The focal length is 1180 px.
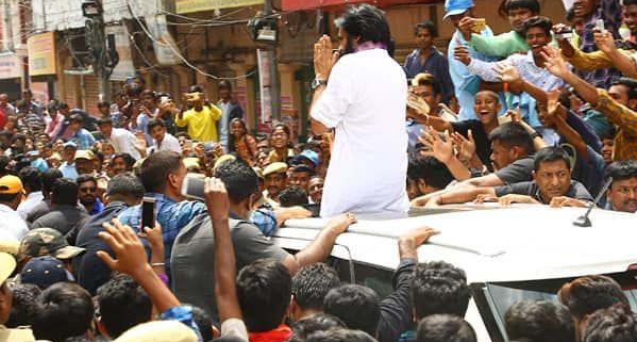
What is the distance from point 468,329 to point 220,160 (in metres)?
4.75

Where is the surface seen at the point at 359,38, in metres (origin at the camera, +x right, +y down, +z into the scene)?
(0.22, -0.68, 6.10)

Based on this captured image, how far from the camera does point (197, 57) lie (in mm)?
27694

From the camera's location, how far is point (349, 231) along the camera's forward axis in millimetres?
5481

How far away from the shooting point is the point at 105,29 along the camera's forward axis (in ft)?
99.4

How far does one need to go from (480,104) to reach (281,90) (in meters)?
14.8

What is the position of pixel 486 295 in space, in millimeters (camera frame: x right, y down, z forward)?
(637, 471, 4427)

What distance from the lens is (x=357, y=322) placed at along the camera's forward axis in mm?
4467

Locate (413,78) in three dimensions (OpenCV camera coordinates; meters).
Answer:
(0.86, -0.84, 10.72)

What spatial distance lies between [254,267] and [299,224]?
4.30 ft

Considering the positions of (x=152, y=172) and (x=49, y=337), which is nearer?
(x=49, y=337)

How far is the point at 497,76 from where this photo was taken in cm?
928

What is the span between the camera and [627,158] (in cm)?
822

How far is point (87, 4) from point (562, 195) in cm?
2131

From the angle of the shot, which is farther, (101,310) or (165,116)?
(165,116)

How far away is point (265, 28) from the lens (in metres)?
19.3

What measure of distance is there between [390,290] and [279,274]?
64 cm

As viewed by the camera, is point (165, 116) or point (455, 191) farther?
point (165, 116)

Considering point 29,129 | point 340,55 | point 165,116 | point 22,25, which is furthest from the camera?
point 22,25

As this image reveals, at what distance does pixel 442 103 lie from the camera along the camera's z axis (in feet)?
34.5

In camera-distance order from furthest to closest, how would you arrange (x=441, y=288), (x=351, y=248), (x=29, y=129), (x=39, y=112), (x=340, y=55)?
(x=39, y=112)
(x=29, y=129)
(x=340, y=55)
(x=351, y=248)
(x=441, y=288)

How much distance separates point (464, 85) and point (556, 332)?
6206mm

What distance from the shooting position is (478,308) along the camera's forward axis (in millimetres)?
4403
